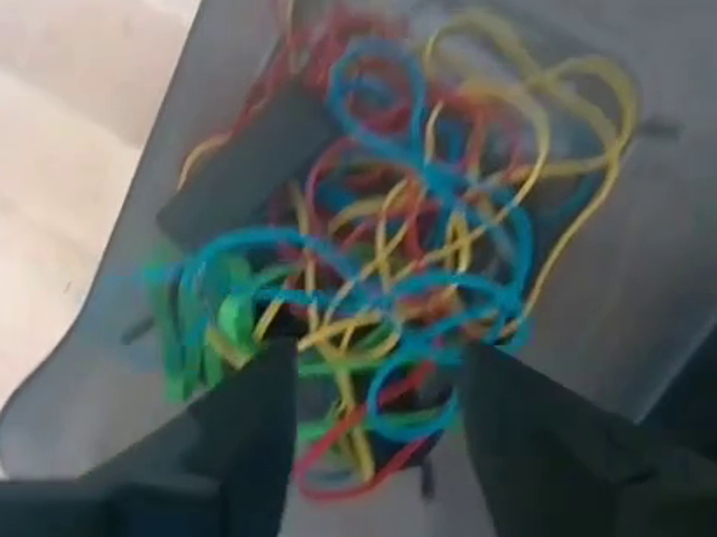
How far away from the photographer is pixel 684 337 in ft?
0.641

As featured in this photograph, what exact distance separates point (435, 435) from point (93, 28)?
0.623 feet

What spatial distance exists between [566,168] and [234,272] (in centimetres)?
11.1

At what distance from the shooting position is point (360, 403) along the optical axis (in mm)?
185

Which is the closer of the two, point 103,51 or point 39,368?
point 103,51

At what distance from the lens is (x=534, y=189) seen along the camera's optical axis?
0.623 feet

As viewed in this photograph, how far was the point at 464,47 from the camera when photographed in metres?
0.182

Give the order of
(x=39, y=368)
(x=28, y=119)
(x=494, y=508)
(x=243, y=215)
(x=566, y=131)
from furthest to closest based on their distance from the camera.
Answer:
(x=39, y=368) > (x=28, y=119) > (x=566, y=131) > (x=243, y=215) > (x=494, y=508)

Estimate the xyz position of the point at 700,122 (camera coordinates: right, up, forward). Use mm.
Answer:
(108, 46, 184)

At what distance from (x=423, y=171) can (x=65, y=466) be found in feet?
0.674

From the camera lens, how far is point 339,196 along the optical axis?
16.5 cm

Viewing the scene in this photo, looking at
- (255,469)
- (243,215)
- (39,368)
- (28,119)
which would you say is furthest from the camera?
(39,368)

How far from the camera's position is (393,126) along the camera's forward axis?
166 millimetres

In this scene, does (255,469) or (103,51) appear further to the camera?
(103,51)

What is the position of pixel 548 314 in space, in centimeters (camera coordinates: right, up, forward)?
(6.4, -1.6, 19.7)

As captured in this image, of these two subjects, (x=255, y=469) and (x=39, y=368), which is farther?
(x=39, y=368)

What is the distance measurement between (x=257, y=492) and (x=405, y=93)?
0.447ft

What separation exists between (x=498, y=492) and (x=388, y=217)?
3.71 inches

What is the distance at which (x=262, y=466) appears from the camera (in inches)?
2.54

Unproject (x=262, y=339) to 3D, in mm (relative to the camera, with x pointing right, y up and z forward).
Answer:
(-30, -22, 177)

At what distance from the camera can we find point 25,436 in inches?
9.56

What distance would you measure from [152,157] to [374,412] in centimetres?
12.1

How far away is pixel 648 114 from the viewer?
0.604 feet
